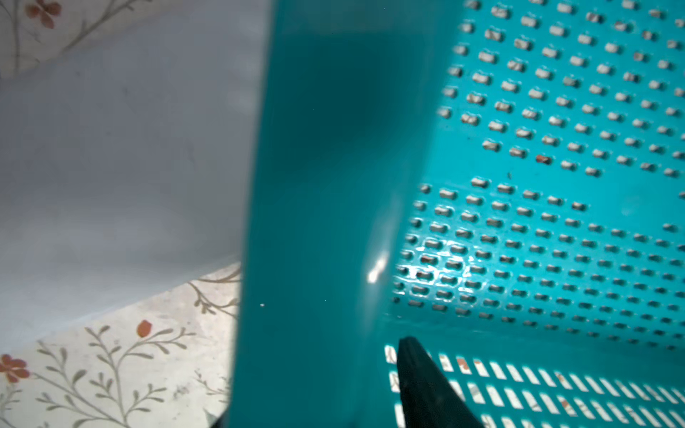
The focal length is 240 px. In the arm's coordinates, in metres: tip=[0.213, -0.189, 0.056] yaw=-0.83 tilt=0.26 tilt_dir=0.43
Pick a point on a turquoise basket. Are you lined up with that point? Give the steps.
Turquoise basket: at (517, 260)
Going straight down, the gripper lands at: (336, 290)
Offset right in the image ~ 0.101 m
Offset up in the image ~ 0.016 m
Image right, in the arm's axes = (cos(yaw), sin(yaw)) = (cos(-0.83), sin(-0.83)) = (0.675, -0.738)
Image up, in the arm's axes = (-sin(yaw), cos(yaw)) = (0.738, 0.675)
Move = offset right * image right + offset up * image up = 0.101 * (0.675, -0.738) + 0.016 * (0.738, 0.675) = (0.080, -0.064) m
New position = tip + move = (0.213, -0.189) + (0.080, -0.064) = (0.293, -0.253) m
Distance to move = sqrt(0.080**2 + (-0.064)**2) = 0.102 m
Lined up (within 0.02 m)? 0.102 >= 0.02, so no
